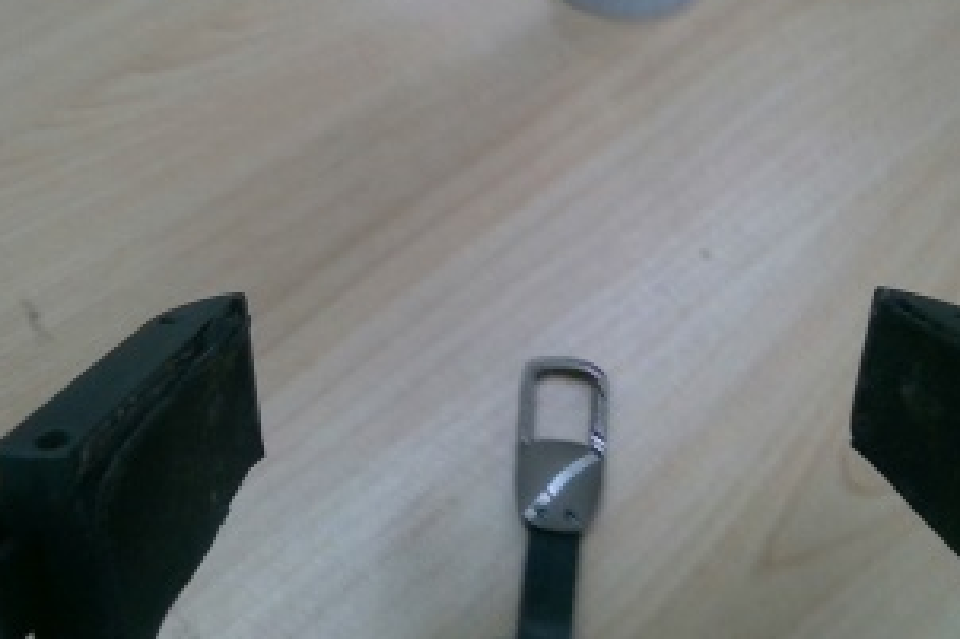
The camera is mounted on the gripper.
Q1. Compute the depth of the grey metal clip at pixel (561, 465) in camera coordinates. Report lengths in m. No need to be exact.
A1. 0.16 meters

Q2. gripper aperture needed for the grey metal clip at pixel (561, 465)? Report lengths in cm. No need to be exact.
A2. 2 centimeters

